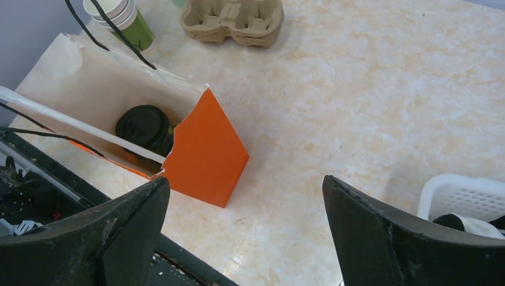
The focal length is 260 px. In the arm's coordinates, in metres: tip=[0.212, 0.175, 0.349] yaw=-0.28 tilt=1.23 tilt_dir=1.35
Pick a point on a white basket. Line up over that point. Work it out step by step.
White basket: pixel (470, 196)
Spot straight below the gripper: (278, 221)
Error right in the picture ≈ 0.267 m
Error up in the picture ≈ 0.023 m
Picture right, in the arm's axes = (cos(yaw), sin(yaw)) = (cos(-0.28), sin(-0.28)) = (0.961, -0.276)
Picture up, in the arm's axes = (-sin(yaw), cos(yaw)) = (0.276, 0.961)
Move = error right * picture right + error up * picture up = 0.267 * (0.961, -0.276) + 0.023 * (0.276, 0.961) = (0.263, -0.052) m
New position = tip + move = (0.212, 0.175) + (0.263, -0.052) = (0.475, 0.123) m
Length of the move = sqrt(0.263^2 + (-0.052)^2) = 0.268 m
Already lined up (within 0.02 m)? 0.268 >= 0.02, so no
